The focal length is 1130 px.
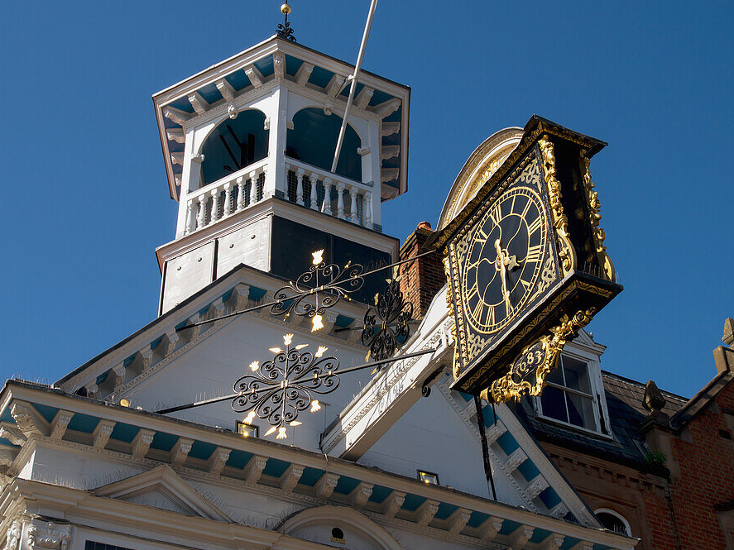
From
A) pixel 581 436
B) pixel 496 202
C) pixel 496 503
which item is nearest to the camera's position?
pixel 496 202

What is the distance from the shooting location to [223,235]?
22.3 meters

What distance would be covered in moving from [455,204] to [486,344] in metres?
3.30

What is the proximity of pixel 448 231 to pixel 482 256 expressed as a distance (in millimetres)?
954

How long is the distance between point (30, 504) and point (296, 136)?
13588mm

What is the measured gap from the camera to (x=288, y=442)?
17588 mm

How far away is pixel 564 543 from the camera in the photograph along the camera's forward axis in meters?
17.7

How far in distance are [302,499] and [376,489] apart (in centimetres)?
111

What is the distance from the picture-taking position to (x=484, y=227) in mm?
14258

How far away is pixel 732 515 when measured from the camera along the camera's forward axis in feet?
73.6

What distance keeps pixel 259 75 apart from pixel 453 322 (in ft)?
38.9

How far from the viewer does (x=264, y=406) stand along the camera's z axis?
17.4 meters

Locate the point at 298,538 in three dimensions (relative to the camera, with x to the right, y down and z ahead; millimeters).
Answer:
(-962, 3683, 15839)

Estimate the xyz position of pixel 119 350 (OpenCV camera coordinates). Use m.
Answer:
(-3.75, 1.14, 17.03)

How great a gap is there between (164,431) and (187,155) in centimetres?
1041

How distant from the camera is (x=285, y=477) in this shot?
16.0 metres

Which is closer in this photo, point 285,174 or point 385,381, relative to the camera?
point 385,381

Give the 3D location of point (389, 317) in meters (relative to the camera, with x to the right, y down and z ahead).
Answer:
(0.32, 0.60, 16.05)

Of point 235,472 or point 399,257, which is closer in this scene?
point 235,472

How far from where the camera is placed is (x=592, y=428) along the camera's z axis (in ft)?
75.4

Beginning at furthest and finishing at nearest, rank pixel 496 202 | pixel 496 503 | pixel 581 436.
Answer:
pixel 581 436
pixel 496 503
pixel 496 202

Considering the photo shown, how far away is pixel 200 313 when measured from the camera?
18.1 meters

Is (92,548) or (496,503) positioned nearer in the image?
(92,548)
